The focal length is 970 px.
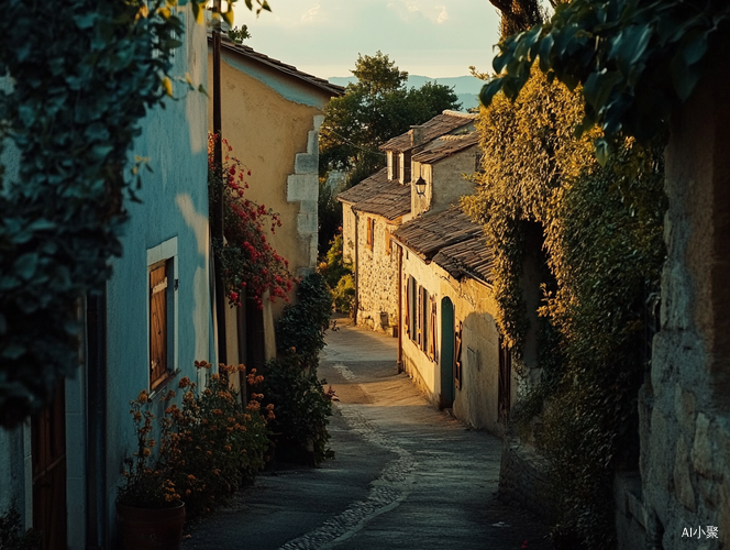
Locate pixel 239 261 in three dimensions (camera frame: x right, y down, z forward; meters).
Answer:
(-1.52, -0.17, 11.77)

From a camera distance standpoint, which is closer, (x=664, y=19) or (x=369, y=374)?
(x=664, y=19)

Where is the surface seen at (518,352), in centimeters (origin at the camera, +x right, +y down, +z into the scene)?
(165, 83, 1044)

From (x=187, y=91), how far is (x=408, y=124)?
134 ft

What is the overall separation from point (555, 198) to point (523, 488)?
9.15 ft

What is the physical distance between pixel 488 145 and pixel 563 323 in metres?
3.14

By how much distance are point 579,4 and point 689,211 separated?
920 mm

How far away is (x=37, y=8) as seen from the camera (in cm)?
215

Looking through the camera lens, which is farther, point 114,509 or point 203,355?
point 203,355

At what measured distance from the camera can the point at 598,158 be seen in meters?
4.04

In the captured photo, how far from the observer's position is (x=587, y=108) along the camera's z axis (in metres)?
3.83

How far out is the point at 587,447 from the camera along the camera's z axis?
6684 mm

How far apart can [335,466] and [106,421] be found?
6732 mm

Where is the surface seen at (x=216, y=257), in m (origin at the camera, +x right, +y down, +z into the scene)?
(-1.76, -0.20, 11.48)

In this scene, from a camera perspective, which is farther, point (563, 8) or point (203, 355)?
point (203, 355)

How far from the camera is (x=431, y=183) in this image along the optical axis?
78.3ft

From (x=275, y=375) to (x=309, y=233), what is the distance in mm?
2161

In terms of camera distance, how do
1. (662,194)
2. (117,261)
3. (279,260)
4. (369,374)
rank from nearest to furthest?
(662,194) → (117,261) → (279,260) → (369,374)

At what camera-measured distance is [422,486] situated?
36.0 feet

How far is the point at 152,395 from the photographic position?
7.98m

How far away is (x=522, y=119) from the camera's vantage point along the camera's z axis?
9.15m

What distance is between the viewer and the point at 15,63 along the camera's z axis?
2.15 m

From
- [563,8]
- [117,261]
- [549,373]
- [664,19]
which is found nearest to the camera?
[664,19]
